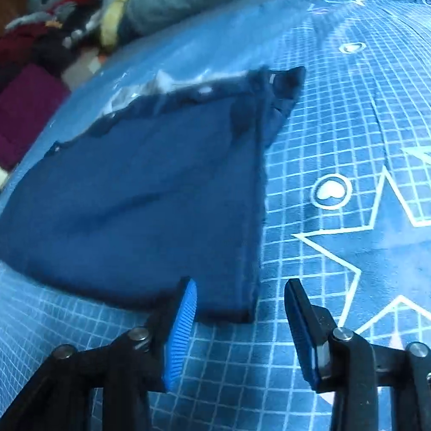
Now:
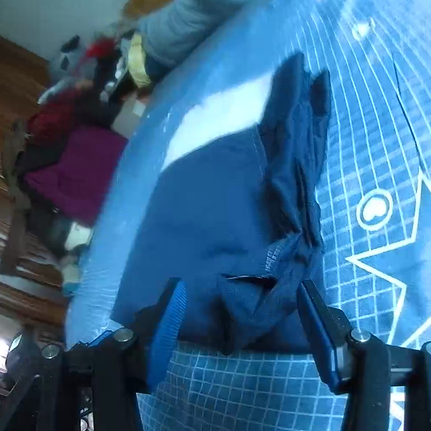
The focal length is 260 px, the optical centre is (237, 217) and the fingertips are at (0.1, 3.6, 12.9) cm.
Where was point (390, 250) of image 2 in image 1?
[345, 233]
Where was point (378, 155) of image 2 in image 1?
[344, 147]
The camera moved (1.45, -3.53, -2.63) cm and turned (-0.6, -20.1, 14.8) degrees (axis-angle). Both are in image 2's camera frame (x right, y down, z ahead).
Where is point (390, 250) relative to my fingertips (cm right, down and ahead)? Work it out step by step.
In image 1: (345, 233)
Lens distortion: too large to triangulate
Depth ~ 14.1 cm
Right of the camera ~ 9.6 cm
Down from the camera ~ 2.1 cm
Offset = (right, down, depth) - fingertips = (9.6, 2.1, 14.1) - (0.1, 3.6, 12.9) = (9.5, -1.5, 1.2) cm
Would the fingertips close on that exact spot? no
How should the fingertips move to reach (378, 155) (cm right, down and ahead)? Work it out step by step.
In image 1: (344, 147)
Lens distortion: large, but it mostly cancels out here
Corrected for the turn = (344, 147) rotated by (0.6, 20.1, -14.8) degrees = (444, 83)
Parallax in y = 83 - 155 = -72 px
Pixels from centre = 83 - 217 = -134 px
Depth = (focal length * move down - pixels from centre * move ahead) / parallax = (260 * (-3.53) - (-134) * (-2.63)) / (-72) = (-917.8 - 352.42) / (-72) = -1270.22 / (-72) = 17.6 cm
Right of the camera ~ 11.0 cm
Down from the camera ~ -4.8 cm
Offset = (right, down, depth) - fingertips = (11.0, -4.8, 17.6) - (0.1, 3.6, 12.9) = (10.9, -8.4, 4.7) cm
Would the fingertips close on that exact spot? no
